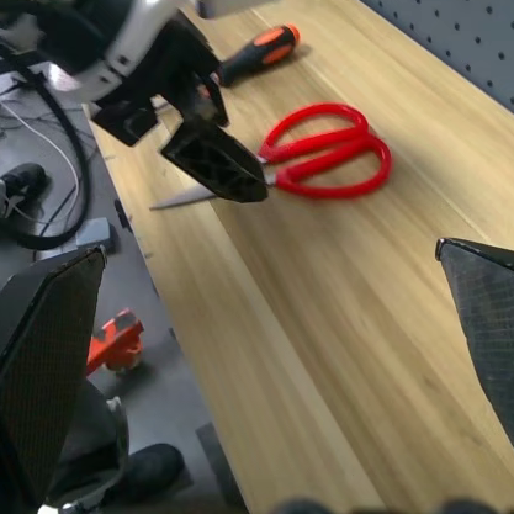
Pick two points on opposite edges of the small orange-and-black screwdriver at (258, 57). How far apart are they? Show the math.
Real size ≈ 2.8 cm
Edges: (251, 41), (265, 70)
Size in the image = √((265 - 251)² + (70 - 41)²) = 32 px
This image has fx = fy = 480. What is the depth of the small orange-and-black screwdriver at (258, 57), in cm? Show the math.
Depth = focal length × real size / size in the image = 480 × 2.8 / 32 = 42.0 cm
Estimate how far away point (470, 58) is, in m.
0.407
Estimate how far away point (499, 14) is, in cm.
36.4
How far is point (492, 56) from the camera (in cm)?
38.5
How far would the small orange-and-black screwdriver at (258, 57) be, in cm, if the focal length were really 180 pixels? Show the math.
Depth = focal length × real size / size in the image = 180 × 2.8 / 32 = 15.7 cm
